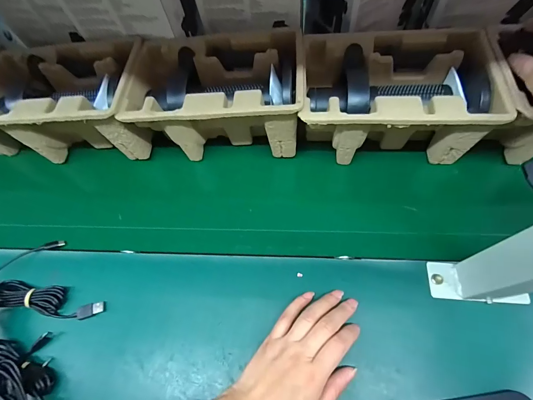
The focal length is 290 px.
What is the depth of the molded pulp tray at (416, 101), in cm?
38.5
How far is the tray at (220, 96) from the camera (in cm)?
40.1
